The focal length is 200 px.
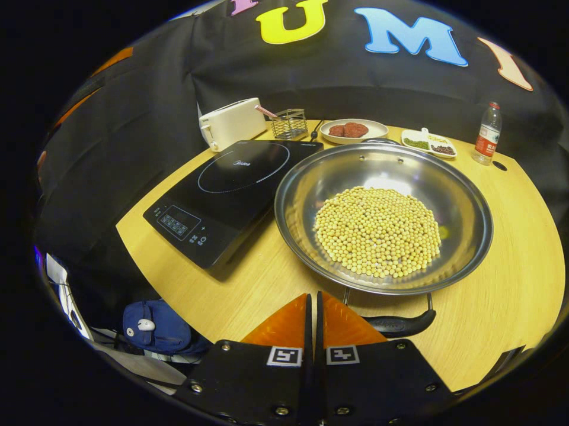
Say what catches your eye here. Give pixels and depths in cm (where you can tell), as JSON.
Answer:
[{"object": "round wooden table", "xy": [514, 296]}, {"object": "blue bag", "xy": [156, 326]}, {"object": "bottle", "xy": [486, 140]}, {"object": "white toaster", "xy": [231, 123], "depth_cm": 52.5}, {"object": "small divided dish", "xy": [428, 144], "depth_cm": 39.3}, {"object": "wire basket", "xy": [288, 123]}]

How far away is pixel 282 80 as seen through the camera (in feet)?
1.960

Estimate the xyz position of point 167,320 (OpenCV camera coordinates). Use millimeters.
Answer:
(-465, 445, 512)

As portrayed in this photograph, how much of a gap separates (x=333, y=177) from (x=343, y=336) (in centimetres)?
26.8

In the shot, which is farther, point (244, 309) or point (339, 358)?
point (244, 309)

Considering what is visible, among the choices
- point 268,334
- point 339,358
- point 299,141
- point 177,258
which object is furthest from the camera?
point 299,141

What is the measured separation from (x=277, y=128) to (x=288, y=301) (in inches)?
21.81

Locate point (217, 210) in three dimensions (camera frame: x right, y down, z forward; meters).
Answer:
(-0.099, -0.004, 0.271)

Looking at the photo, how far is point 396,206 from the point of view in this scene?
25.1 cm

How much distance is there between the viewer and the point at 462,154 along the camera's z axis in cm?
35.2

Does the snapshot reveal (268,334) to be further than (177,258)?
No

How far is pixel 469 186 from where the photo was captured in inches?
6.98

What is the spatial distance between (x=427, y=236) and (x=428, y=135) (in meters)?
0.472

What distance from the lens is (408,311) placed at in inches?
6.06

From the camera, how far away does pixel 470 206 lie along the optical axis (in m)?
0.170

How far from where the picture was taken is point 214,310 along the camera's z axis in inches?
8.10

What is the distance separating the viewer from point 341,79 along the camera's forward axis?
0.504 metres

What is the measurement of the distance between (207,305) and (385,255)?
0.241m
